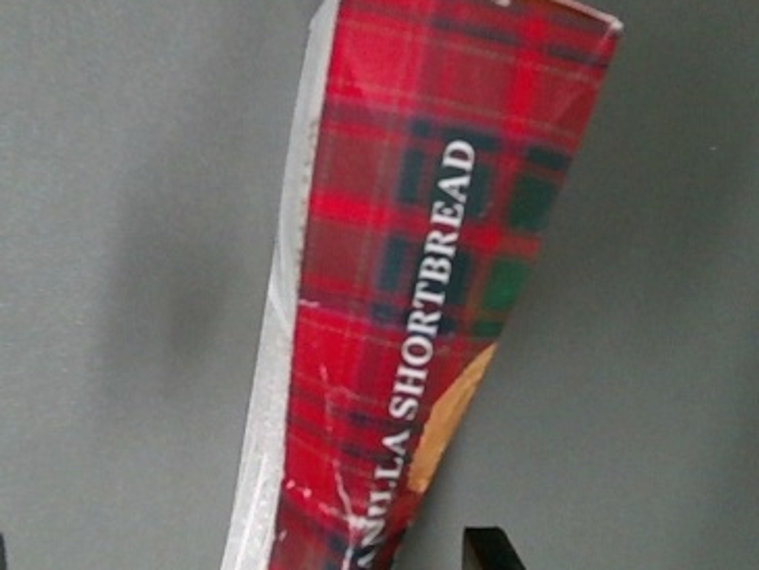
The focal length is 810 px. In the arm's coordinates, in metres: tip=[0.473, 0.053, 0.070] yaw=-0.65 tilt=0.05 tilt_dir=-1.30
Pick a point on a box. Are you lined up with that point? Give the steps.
Box: pixel (419, 375)
Where the gripper would land: (234, 421)
Gap right in the picture ≈ 0.029 m
Gap up in the picture ≈ 0.048 m
Picture right, in the arm's axes = (cos(yaw), sin(yaw)) = (cos(-0.65), sin(-0.65)) = (0.796, -0.605)
Picture up, in the arm's axes = (-sin(yaw), cos(yaw)) = (0.605, 0.796)
Move = gap right × picture right + gap up × picture up = 0.029 × (0.796, -0.605) + 0.048 × (0.605, 0.796) = (0.052, 0.021) m
Target = tip + move = (0.473, 0.053) + (0.052, 0.021) = (0.525, 0.074) m
Length of the move = √(0.052² + 0.021²) = 0.056 m
Lined up (within 0.02 m)? 0.056 ≥ 0.02, so no
